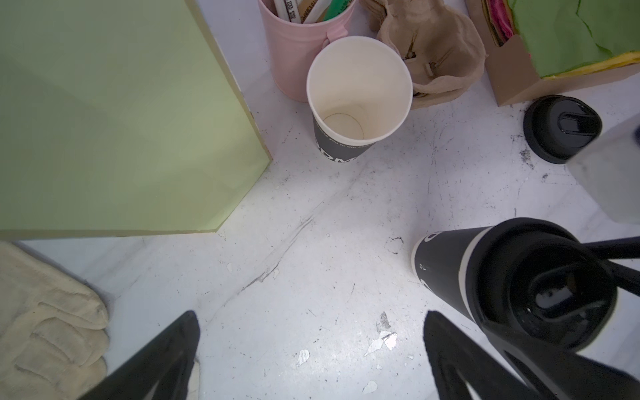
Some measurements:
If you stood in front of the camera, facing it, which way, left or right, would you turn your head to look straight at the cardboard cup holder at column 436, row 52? left
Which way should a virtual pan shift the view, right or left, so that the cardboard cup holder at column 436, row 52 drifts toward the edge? left
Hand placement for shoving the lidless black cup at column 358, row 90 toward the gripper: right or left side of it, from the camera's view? right
